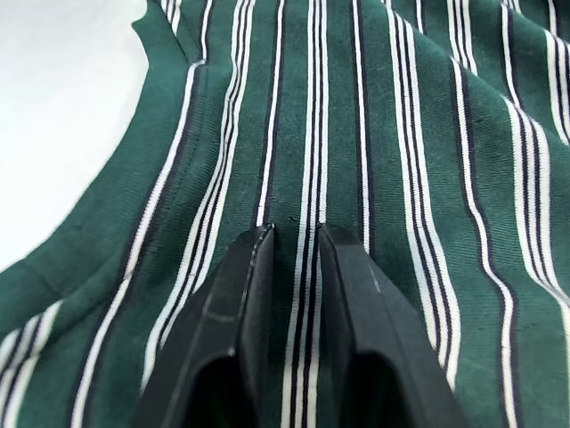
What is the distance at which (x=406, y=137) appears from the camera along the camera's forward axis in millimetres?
113

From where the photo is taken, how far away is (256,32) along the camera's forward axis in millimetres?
139

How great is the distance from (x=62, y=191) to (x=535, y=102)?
20.4 centimetres

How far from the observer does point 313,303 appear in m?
0.093

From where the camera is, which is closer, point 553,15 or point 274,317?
point 274,317

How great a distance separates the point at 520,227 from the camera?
9.9 centimetres

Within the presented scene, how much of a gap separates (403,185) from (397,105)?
0.039m

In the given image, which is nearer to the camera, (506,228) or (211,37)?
(506,228)

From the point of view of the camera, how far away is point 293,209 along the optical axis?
0.346ft

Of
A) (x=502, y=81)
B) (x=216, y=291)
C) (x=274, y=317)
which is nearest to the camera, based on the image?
(x=216, y=291)

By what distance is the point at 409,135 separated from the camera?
4.48 inches

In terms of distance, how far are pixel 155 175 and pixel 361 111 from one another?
3.55 inches

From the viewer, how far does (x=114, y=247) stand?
94mm

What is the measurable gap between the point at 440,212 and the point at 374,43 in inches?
3.48

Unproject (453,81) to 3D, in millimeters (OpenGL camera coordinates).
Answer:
(73, 64, -118)

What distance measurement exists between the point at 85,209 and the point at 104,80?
7.2 cm

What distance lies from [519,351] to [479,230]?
4.1cm

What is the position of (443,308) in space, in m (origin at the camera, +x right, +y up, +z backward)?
(0.051, -0.026, -0.087)

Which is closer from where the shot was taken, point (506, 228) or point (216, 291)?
point (216, 291)

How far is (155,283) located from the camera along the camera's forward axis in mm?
94

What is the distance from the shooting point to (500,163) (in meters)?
0.107

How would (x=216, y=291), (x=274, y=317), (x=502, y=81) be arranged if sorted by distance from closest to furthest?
(x=216, y=291) → (x=274, y=317) → (x=502, y=81)

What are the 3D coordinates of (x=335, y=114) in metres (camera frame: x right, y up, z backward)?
(0.022, 0.050, -0.120)
